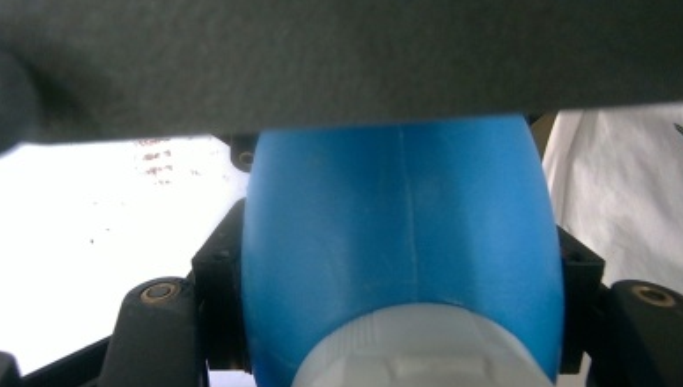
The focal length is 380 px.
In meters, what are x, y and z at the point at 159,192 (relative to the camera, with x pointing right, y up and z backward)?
(-0.146, 0.001, -0.305)

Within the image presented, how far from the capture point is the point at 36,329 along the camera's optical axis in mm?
321

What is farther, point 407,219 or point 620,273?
point 620,273

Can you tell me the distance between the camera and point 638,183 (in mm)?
343

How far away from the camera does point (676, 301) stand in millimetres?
68

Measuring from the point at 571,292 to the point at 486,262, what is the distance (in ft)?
0.085

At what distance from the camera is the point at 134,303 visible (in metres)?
0.068

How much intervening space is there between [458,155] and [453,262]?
0.019 metres

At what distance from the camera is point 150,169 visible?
302 millimetres

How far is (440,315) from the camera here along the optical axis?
0.189 feet

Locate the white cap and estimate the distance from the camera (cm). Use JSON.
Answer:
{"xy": [426, 359], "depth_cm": 5.0}

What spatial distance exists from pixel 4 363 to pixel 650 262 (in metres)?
0.449

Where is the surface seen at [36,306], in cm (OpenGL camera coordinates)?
(-25.6, -9.5, -31.7)

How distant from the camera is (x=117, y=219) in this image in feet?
1.009

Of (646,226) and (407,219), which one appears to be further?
(646,226)

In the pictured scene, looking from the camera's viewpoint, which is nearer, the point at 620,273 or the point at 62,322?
the point at 62,322

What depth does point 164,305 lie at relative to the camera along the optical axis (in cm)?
6.8

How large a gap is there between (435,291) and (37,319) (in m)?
0.384
